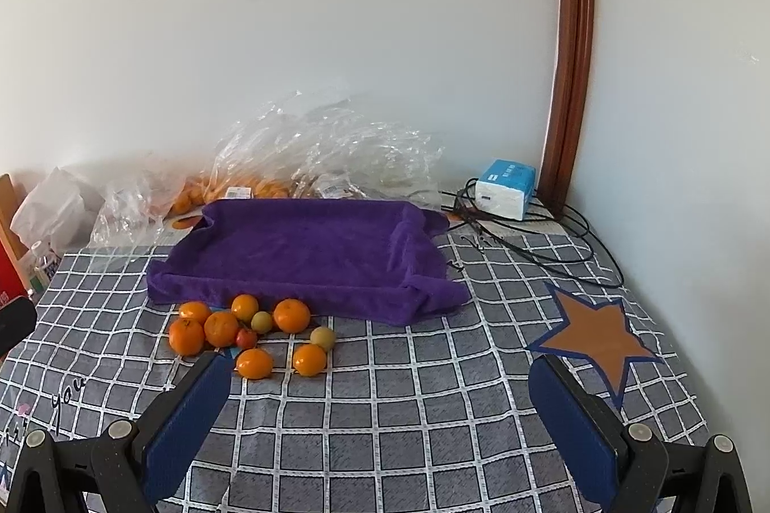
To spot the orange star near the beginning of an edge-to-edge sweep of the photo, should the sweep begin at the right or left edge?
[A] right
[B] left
A
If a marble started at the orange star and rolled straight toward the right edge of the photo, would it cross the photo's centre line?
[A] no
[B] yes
A
